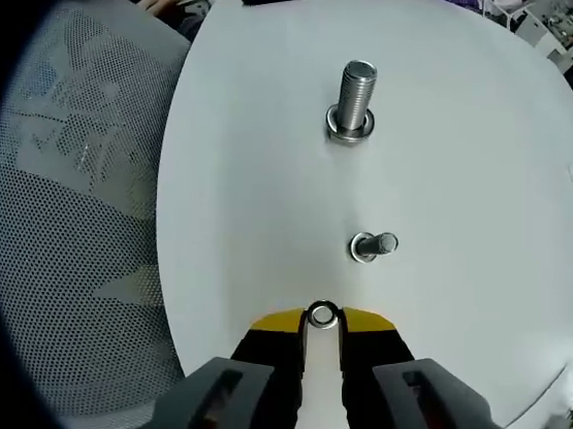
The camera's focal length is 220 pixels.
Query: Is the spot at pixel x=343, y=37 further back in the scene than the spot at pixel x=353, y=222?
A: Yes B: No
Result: A: Yes
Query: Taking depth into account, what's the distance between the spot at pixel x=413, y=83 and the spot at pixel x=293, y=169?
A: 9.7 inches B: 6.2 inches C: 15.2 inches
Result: B: 6.2 inches
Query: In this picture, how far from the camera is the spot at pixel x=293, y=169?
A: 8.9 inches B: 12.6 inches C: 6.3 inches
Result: C: 6.3 inches
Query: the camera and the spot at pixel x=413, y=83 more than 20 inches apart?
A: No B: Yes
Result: A: No
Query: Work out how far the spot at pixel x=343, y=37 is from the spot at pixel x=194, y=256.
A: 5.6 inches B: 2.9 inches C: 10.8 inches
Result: C: 10.8 inches
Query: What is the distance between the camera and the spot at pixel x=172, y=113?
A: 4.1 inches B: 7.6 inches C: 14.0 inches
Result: B: 7.6 inches
